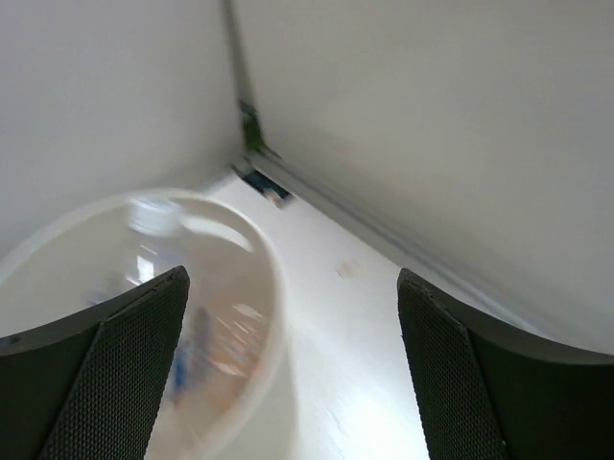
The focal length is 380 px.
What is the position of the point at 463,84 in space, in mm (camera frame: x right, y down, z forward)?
(142, -137, 338)

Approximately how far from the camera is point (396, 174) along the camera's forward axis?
1.589 ft

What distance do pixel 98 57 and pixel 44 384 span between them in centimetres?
49.8

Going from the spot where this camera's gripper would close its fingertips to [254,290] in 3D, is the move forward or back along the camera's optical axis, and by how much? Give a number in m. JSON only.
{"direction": "forward", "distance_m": 0.159}

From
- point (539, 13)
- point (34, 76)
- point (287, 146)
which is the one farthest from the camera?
point (287, 146)

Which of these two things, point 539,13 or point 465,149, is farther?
point 465,149

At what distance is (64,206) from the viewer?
0.54m

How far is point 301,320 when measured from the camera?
46.9cm

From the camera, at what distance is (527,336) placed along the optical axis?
83 mm

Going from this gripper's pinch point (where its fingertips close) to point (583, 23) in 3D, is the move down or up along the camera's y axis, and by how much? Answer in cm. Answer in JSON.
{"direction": "up", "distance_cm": 15.9}

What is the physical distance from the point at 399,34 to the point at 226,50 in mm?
314

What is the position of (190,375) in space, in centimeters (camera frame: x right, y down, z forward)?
(-9.9, 11.8, 31.7)

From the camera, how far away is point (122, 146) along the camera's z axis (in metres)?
0.54

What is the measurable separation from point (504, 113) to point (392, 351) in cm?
27.6

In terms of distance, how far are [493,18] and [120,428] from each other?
348mm

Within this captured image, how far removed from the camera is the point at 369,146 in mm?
489

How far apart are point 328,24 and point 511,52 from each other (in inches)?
8.06

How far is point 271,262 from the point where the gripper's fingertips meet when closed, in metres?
0.10

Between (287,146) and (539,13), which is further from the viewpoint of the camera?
(287,146)

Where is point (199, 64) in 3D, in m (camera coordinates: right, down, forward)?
(-0.160, -0.254, 0.553)

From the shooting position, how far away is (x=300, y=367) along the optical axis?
0.43 meters

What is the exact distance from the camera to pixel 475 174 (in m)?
0.39

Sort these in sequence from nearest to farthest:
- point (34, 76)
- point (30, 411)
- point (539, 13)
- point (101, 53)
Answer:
point (30, 411), point (539, 13), point (34, 76), point (101, 53)

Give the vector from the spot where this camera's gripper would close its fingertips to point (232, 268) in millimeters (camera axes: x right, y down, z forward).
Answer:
(-56, 11, 163)

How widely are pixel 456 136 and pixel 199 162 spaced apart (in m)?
0.45

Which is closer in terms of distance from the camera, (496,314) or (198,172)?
(496,314)

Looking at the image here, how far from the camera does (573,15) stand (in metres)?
0.25
